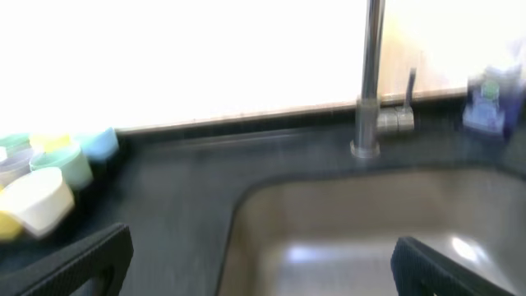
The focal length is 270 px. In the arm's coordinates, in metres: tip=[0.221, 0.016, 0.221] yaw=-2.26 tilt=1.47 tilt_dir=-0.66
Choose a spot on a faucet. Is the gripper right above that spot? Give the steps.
Faucet: pixel (393, 119)
Where the gripper would land: below the image
Error right in the image ≈ 0.175 m
Error up in the image ≈ 0.323 m
Image right, in the arm's axes = (cos(yaw), sin(yaw)) = (cos(-2.26), sin(-2.26)) = (-0.636, -0.772)
Image up, in the arm's axes = (-sin(yaw), cos(yaw)) = (0.772, -0.636)
Move = error right · image right + error up · image up = 0.175 · (-0.636, -0.772) + 0.323 · (0.772, -0.636) = (0.138, -0.341) m
Goal = tip + move = (0.221, 0.016) + (0.138, -0.341) = (0.359, -0.325) m
Length of the move = √(0.138² + (-0.341)²) = 0.368 m
Lined up (within 0.02 m)? 0.368 ≥ 0.02, so no
